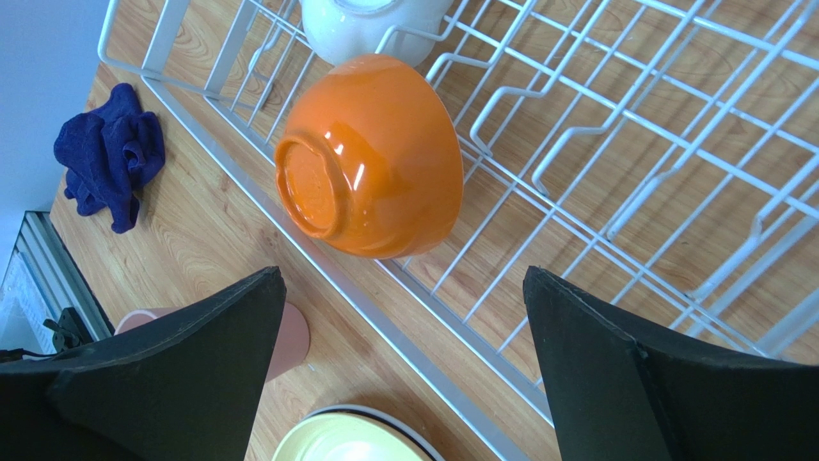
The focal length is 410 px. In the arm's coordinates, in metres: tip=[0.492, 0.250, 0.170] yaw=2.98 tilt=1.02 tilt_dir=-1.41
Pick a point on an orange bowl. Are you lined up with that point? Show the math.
Orange bowl: pixel (368, 151)
Spot straight below the gripper: (503, 266)
Gap right in the picture ≈ -0.030 m
Gap up in the picture ≈ 0.055 m
Picture right, in the arm's axes = (cos(yaw), sin(yaw)) = (cos(2.98), sin(2.98)) = (-0.987, 0.161)
Picture up, in the arm's axes = (-sin(yaw), cos(yaw)) = (-0.161, -0.987)
Move = gap right × picture right + gap up × picture up = -0.030 × (-0.987, 0.161) + 0.055 × (-0.161, -0.987) = (0.021, -0.059) m
Target = tip + move = (0.492, 0.250) + (0.021, -0.059) = (0.513, 0.191) m
Distance to move = √(0.021² + (-0.059)²) = 0.063 m
Lined up (within 0.02 m)? 0.063 ≥ 0.02, so no
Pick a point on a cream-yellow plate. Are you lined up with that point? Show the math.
Cream-yellow plate: pixel (334, 436)
Spot straight below the gripper: (503, 266)
Gap right in the picture ≈ -0.140 m
Gap up in the picture ≈ -0.137 m
Picture right, in the arm's axes = (cos(yaw), sin(yaw)) = (cos(2.98), sin(2.98)) = (-0.987, 0.161)
Picture up, in the arm's axes = (-sin(yaw), cos(yaw)) = (-0.161, -0.987)
Move = gap right × picture right + gap up × picture up = -0.140 × (-0.987, 0.161) + (-0.137) × (-0.161, -0.987) = (0.160, 0.113) m
Target = tip + move = (0.492, 0.250) + (0.160, 0.113) = (0.652, 0.363) m
Distance to move = √(0.160² + 0.113²) = 0.196 m
Lined up (within 0.02 m)? 0.196 ≥ 0.02, so no
